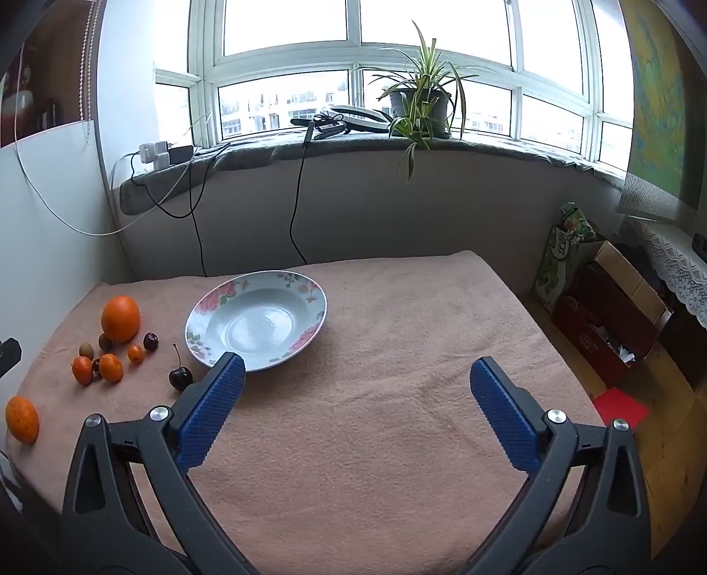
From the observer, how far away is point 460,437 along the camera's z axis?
0.636 feet

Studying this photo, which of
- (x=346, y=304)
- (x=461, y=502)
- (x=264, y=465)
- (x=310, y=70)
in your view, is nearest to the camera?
(x=461, y=502)

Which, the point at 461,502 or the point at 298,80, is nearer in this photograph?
the point at 461,502

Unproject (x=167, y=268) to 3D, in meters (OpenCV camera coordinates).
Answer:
(-0.474, -0.027, 0.565)

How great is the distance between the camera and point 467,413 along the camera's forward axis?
0.696 ft

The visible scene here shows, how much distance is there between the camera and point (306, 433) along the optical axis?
8.12 inches

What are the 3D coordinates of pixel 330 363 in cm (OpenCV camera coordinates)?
(-2.7, 8.9, 27.9)

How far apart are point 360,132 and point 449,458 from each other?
0.76 metres

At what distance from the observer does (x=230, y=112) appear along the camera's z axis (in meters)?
1.04

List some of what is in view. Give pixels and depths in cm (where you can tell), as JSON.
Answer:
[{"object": "floral plate", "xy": [195, 319], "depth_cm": 29.8}, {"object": "potted plant", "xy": [420, 102], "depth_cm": 41.7}, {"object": "grey windowsill", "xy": [354, 146], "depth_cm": 48.8}, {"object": "pink towel", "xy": [376, 398], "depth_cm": 23.6}, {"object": "big orange", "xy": [120, 319]}]

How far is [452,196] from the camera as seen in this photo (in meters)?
0.56

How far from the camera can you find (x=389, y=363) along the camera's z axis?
275mm

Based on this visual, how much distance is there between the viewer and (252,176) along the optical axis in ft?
1.60

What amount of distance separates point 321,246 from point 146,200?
0.44 m

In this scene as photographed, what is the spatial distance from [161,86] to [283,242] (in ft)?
2.82

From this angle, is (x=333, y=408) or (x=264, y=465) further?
(x=333, y=408)

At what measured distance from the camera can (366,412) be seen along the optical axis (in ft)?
0.73

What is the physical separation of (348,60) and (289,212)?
94.3cm
